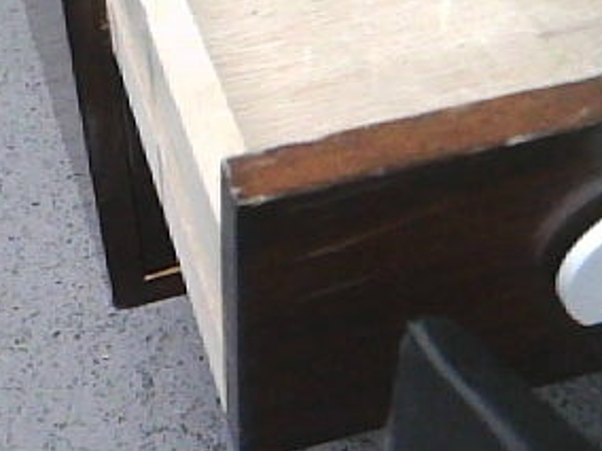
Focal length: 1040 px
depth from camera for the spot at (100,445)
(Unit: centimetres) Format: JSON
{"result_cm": 33.9}
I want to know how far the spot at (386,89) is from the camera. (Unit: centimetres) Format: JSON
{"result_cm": 26.8}
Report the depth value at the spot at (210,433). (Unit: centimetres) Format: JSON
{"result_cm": 34.3}
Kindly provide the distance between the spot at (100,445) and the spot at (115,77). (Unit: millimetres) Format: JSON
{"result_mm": 120}
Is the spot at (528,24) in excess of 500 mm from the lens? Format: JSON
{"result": false}
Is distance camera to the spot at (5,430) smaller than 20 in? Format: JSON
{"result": true}
